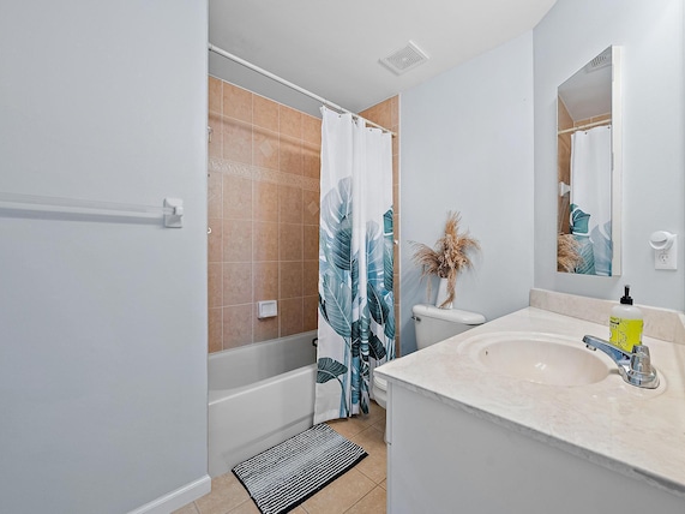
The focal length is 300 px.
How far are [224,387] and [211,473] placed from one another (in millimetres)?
637

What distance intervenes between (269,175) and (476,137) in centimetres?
144

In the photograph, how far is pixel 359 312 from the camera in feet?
6.14

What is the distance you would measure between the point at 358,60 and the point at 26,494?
2415 millimetres

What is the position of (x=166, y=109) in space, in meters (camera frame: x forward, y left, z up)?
(1.15, 0.69, 0.58)

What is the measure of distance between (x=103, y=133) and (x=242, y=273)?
124 cm

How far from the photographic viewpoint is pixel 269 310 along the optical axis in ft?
7.32

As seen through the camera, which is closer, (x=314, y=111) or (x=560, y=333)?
(x=560, y=333)

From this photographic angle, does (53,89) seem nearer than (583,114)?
Yes

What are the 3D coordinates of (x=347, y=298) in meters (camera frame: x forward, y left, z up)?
(1.82, -0.03, -0.25)

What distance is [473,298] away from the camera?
1846 millimetres

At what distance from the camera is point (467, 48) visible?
1754mm

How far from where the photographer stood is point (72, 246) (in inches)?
37.9

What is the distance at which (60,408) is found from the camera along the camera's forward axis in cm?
95

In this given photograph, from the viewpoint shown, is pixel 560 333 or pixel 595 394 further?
pixel 560 333

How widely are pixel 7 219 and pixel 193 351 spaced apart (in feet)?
2.38

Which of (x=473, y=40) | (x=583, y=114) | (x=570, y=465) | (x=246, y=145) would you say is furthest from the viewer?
(x=246, y=145)

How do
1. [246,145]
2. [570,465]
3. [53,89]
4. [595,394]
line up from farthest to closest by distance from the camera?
[246,145]
[53,89]
[595,394]
[570,465]

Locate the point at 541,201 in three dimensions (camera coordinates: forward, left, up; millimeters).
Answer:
(1540, -1024, 288)

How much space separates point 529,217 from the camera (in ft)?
5.30

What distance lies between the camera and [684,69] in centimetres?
96

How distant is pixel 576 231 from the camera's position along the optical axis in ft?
4.31

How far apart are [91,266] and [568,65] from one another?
2144 mm
